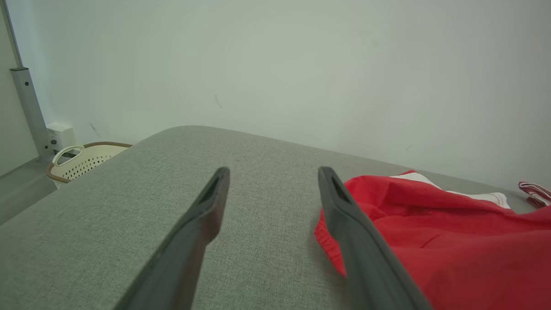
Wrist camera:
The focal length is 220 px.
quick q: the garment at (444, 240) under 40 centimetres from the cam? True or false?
True
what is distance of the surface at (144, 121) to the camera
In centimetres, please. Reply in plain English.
The z-distance from the camera to the surface at (144, 121) is 67.3 centimetres.
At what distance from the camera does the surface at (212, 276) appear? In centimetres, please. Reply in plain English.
Along the camera's viewing axis, the surface at (212, 276) is 19.4 centimetres out.
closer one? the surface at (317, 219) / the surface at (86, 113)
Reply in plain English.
Looking at the surface at (317, 219) and the surface at (86, 113), the camera sits closer to the surface at (317, 219).
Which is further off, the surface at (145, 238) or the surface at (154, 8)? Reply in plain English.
Of the surface at (145, 238) and the surface at (154, 8), the one with the larger depth is the surface at (154, 8).
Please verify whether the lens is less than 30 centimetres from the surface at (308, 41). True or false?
False
